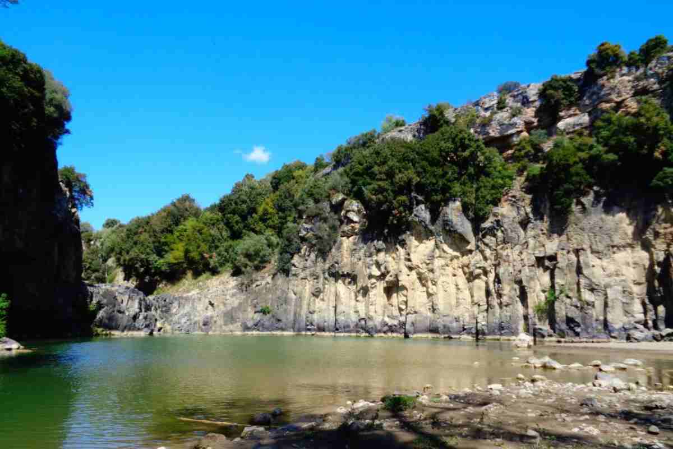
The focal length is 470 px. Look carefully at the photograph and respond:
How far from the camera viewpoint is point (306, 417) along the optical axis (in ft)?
40.2

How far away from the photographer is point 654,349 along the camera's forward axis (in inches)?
1272

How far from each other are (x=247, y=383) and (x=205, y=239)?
2387 inches

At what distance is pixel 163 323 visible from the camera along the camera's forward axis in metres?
65.5

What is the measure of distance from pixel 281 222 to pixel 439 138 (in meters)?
29.0

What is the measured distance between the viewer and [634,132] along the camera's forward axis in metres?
42.5

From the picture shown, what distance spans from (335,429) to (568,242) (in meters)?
42.2

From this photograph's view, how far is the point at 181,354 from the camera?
3088 centimetres

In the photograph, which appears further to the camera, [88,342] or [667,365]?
[88,342]

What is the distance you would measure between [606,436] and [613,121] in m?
45.1

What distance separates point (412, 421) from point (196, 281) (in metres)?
67.8

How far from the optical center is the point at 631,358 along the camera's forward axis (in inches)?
1001

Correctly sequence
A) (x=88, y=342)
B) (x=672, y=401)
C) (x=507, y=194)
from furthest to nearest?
(x=507, y=194) → (x=88, y=342) → (x=672, y=401)

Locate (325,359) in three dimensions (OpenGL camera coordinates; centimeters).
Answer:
(-67, -781, -2716)

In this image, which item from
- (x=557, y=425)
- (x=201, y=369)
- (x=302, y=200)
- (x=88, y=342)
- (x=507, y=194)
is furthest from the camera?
(x=302, y=200)

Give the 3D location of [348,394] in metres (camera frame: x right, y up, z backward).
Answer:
(0.41, -5.75, -15.85)

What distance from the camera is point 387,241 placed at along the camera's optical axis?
56.7 meters

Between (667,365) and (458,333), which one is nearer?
(667,365)

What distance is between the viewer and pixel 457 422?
33.8ft

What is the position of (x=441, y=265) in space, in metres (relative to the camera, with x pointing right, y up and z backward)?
(11.78, -4.55, -52.53)

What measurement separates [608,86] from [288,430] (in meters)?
53.4

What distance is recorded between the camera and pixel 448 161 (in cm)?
5644

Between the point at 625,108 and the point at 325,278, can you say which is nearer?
the point at 625,108
